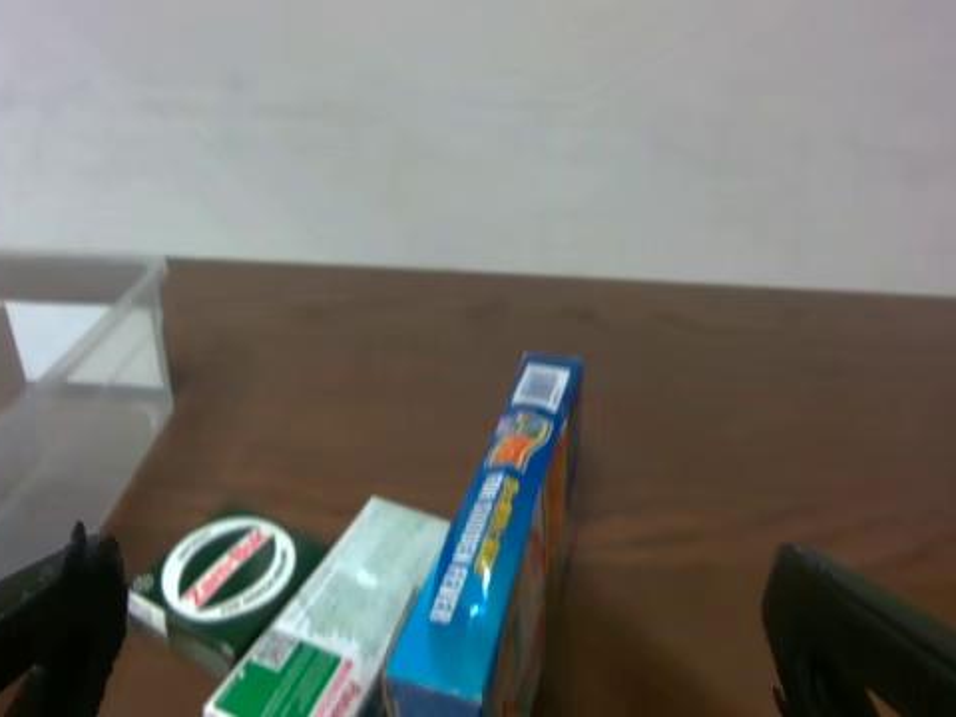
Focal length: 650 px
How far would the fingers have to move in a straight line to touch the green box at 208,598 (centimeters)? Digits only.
20.5
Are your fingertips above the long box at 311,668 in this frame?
yes
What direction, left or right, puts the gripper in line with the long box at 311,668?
left
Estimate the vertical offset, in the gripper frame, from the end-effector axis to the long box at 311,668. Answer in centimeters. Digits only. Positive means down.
13.1
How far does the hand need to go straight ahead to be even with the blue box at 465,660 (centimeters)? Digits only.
4.2
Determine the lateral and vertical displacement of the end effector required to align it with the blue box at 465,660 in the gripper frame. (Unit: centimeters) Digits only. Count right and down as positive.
[0.5, 6.4]
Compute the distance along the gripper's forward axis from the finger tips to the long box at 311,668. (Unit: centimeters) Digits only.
9.5
